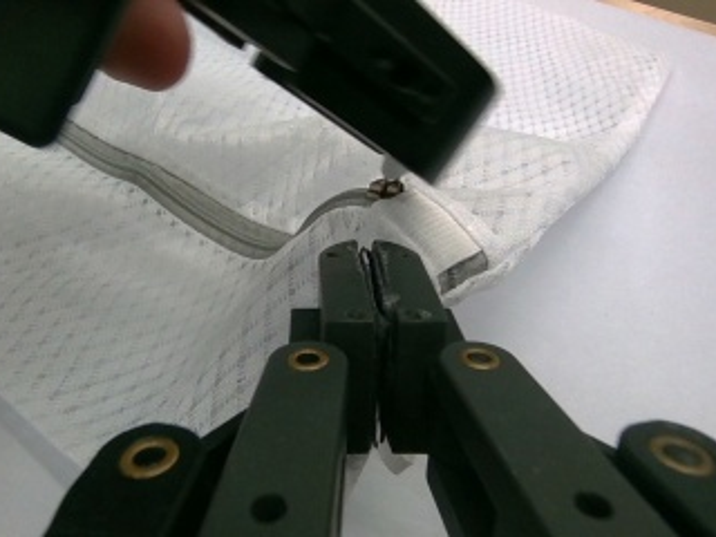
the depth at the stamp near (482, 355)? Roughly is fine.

not in view

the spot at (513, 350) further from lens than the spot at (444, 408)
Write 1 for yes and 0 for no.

1

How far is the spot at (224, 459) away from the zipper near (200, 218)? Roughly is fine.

14 cm

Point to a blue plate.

no blue plate visible

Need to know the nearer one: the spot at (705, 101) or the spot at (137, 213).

the spot at (137, 213)

